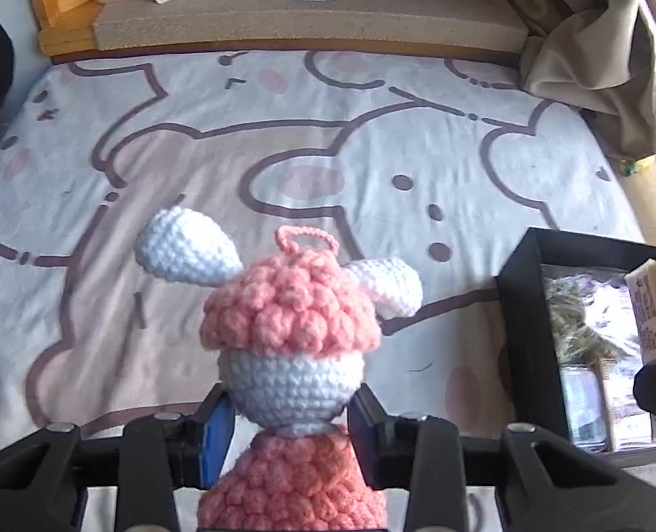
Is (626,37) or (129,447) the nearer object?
(129,447)

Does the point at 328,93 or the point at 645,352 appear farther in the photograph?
the point at 328,93

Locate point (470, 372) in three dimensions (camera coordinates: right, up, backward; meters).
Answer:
(0.109, -0.080, -0.356)

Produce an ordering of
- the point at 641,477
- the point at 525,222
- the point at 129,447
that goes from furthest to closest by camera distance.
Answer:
the point at 525,222 > the point at 641,477 > the point at 129,447

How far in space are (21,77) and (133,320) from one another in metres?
0.44

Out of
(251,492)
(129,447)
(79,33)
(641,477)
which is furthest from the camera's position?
(79,33)

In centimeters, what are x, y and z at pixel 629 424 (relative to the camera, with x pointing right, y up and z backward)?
(24.1, -12.2, -32.1)

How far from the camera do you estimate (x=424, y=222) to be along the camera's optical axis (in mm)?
432

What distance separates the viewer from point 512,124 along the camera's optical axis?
531mm

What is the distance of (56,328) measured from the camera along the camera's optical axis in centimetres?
34.7

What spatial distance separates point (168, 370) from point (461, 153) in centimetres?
35.3

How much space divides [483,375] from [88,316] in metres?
0.31

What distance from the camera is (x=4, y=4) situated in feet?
1.52

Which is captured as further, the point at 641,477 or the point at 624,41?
the point at 624,41

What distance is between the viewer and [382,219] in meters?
0.43

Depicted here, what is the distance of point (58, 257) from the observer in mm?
383

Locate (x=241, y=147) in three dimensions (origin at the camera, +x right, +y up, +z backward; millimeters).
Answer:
(-84, 117, -468)

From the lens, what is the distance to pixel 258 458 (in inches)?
5.19

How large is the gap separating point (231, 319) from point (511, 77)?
0.59 metres

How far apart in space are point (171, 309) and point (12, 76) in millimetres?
448

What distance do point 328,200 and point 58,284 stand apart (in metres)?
0.25

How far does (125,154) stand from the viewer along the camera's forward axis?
0.46 meters

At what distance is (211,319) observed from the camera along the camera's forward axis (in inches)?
5.40
